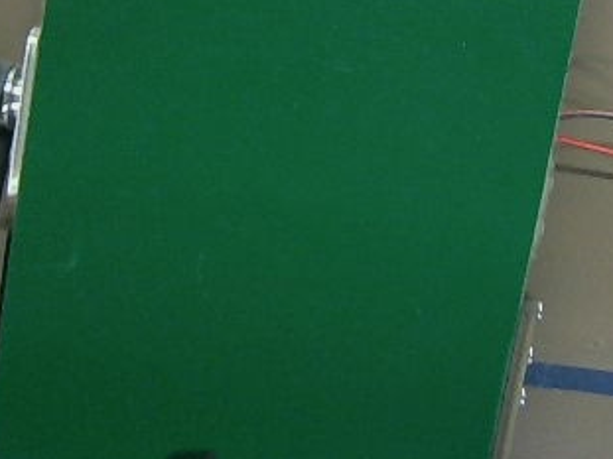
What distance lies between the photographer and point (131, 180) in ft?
0.874

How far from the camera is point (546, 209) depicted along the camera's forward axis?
345mm

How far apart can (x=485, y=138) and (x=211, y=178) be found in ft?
0.262

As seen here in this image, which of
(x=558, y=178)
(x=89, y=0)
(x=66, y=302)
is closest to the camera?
(x=89, y=0)

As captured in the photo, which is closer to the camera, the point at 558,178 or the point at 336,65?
the point at 336,65

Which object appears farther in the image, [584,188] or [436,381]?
[584,188]

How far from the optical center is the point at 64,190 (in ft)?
0.875

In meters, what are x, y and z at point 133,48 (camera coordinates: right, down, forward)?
(-0.048, -0.050, 0.257)

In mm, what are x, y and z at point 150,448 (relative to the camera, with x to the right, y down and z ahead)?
(-45, 64, 286)

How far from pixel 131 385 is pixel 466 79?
132 millimetres

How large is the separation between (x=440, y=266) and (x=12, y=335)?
0.124 m

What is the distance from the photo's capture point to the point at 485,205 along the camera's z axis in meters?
0.268

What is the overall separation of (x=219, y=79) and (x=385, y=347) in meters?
0.094

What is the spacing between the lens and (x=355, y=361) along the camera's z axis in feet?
0.922

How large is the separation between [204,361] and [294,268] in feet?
0.125

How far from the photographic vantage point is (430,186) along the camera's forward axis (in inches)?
10.52

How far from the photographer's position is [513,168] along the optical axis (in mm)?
265

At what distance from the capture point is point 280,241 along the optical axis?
27.2cm

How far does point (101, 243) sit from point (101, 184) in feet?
0.056

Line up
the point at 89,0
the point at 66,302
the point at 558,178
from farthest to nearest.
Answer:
the point at 558,178, the point at 66,302, the point at 89,0

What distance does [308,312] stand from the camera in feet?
0.909

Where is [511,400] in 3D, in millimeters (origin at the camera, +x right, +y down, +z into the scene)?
(64, 53, 286)
